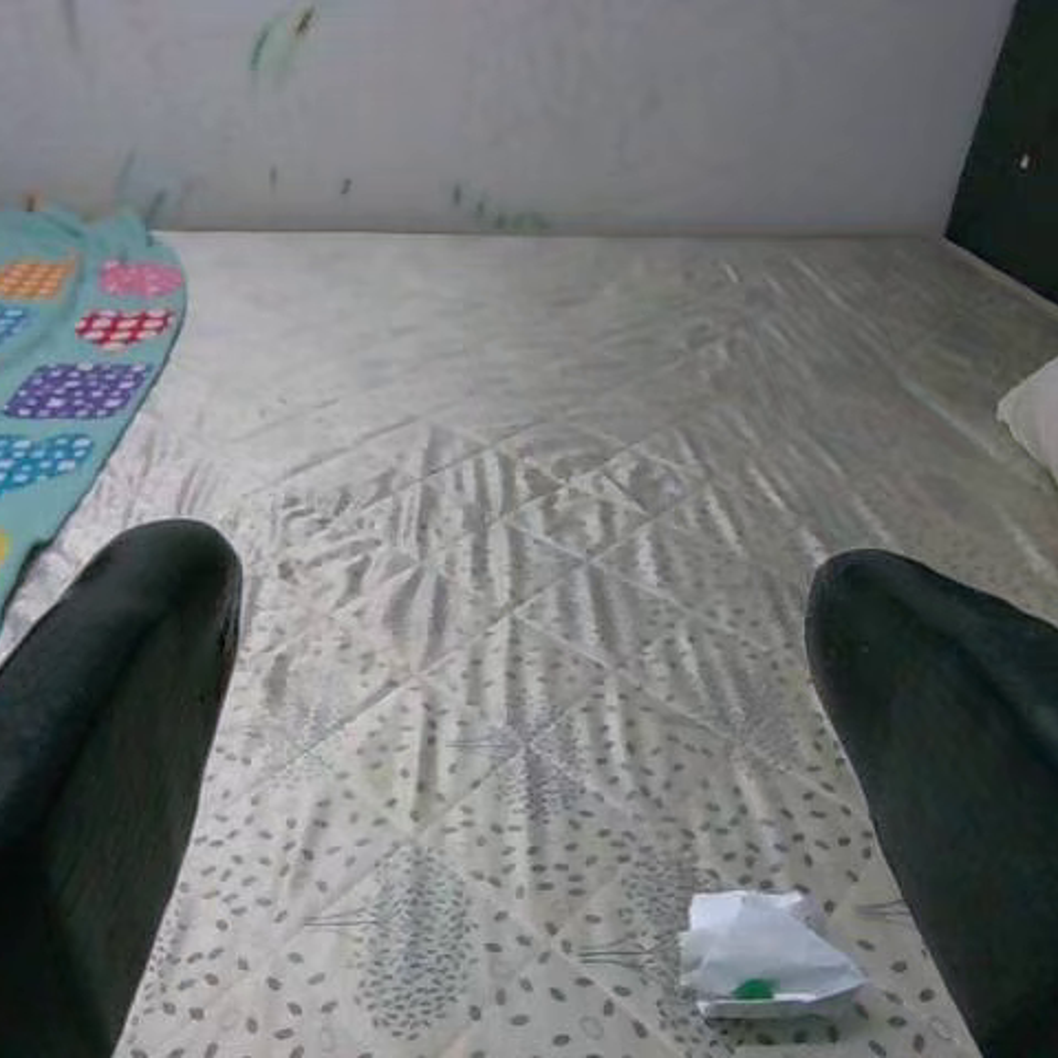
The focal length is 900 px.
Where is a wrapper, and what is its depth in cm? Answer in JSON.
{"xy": [763, 953], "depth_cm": 42.0}
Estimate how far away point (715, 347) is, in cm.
110.5
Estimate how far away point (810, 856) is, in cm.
50.5
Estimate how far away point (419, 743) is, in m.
0.565
